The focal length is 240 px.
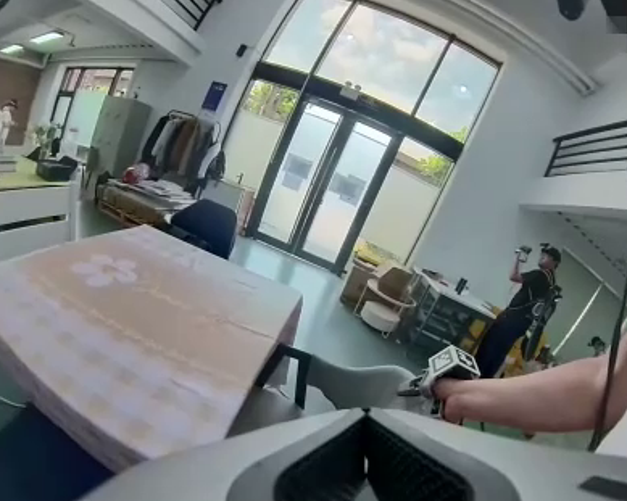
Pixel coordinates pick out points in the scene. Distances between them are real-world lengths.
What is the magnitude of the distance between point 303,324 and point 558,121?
4929mm

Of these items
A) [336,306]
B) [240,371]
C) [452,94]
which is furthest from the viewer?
[452,94]

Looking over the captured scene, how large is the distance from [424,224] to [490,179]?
4.080 feet

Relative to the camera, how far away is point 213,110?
3.706m

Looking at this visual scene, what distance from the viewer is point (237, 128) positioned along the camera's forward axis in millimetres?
4023

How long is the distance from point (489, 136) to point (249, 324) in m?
4.112

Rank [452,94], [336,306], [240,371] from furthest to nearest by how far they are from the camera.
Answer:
[452,94] → [336,306] → [240,371]

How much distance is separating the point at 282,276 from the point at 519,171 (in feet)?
12.573

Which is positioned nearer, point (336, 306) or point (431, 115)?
point (336, 306)

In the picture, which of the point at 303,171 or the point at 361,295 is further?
the point at 303,171

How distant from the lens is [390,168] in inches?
144.27

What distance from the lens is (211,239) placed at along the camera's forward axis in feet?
4.645

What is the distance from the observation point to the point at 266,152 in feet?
13.025

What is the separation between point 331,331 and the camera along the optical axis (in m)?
2.207

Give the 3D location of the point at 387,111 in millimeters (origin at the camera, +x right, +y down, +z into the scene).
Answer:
(1047, -2175, 3475)

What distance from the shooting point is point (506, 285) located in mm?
3091

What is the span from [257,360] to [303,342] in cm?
150.9

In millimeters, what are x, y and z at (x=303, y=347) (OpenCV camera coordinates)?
(-94, 753, 1827)

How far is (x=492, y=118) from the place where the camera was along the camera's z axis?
2926mm

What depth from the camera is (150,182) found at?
3.057 meters

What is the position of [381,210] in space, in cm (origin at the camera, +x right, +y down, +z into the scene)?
(104.7, -65.9, 376.7)

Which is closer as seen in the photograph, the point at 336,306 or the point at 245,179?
the point at 336,306

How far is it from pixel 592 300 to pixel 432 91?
484.3cm
